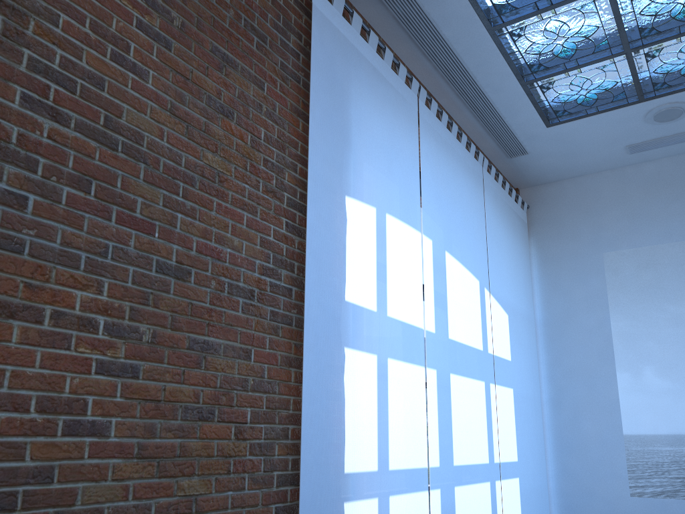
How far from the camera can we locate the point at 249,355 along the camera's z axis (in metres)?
2.56

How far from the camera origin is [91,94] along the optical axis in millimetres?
2063

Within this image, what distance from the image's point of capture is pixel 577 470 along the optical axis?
5.76 metres

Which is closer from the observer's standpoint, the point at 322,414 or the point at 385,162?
the point at 322,414

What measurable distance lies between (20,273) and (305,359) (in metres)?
1.33

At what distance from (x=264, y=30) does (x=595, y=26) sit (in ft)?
8.16

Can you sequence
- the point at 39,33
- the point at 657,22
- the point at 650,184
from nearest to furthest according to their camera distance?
the point at 39,33 → the point at 657,22 → the point at 650,184

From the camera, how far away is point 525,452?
536 centimetres

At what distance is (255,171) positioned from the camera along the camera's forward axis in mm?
2769

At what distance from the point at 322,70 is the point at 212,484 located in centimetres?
220

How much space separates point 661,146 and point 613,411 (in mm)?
2598

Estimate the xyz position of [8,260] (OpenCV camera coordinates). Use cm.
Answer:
(-98, -6, 174)

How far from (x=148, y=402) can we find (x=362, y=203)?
1.79 m

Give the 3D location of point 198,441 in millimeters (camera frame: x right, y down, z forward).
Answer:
(-548, 610, 2251)

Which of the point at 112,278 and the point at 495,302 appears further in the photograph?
the point at 495,302

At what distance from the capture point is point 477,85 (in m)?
4.78

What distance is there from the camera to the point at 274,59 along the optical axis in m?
3.02

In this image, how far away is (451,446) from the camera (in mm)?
4011

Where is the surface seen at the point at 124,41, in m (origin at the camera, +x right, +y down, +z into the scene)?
(-0.82, -0.89, 2.21)

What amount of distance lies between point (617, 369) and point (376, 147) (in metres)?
3.64

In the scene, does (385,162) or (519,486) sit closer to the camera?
(385,162)

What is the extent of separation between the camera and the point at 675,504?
17.3ft

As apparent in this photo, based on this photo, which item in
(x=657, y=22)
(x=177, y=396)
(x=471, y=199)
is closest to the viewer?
(x=177, y=396)
